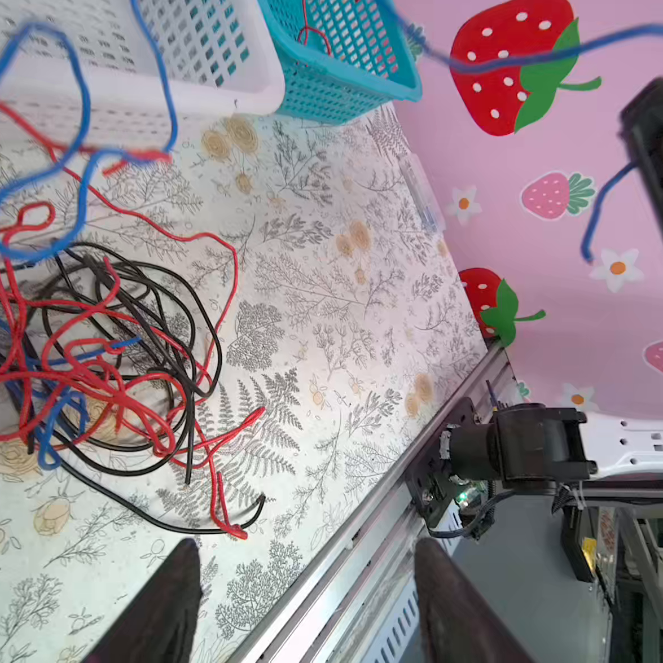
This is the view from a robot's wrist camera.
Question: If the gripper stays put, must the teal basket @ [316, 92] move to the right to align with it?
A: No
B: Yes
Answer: A

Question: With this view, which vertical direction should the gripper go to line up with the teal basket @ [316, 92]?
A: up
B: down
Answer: A

